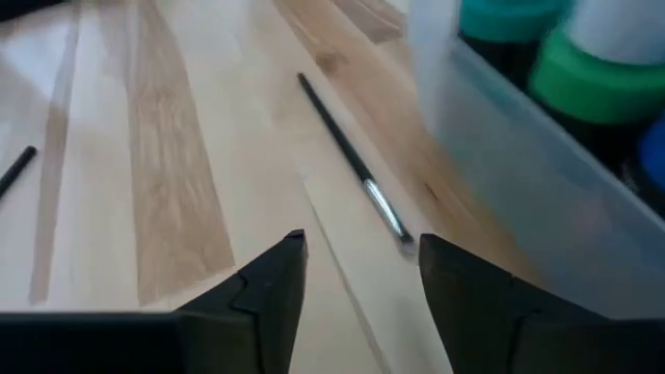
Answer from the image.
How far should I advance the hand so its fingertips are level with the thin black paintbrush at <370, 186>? 63 mm
